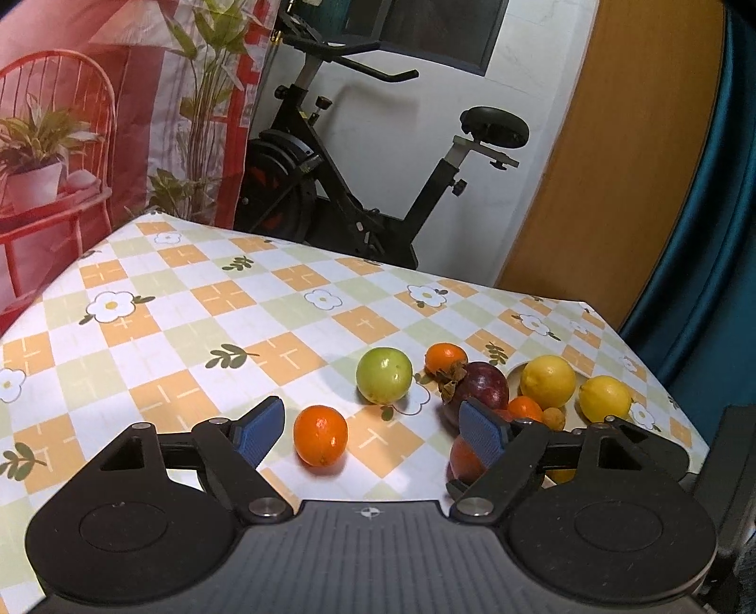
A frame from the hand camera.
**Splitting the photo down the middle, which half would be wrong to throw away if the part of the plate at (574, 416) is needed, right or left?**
right

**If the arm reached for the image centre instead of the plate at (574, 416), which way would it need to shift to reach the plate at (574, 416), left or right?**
right

